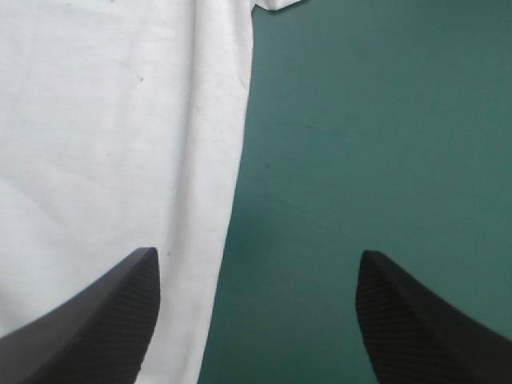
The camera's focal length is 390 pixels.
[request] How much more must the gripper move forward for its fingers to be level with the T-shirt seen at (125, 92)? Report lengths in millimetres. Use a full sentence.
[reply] Counting only the direction the gripper points, the T-shirt seen at (125, 92) is ahead of the jaw tips by 153 millimetres.
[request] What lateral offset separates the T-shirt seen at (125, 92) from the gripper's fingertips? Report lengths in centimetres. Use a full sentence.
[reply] Lining my fingers up with the T-shirt seen at (125, 92) takes a sideways move of 8.5 centimetres left.
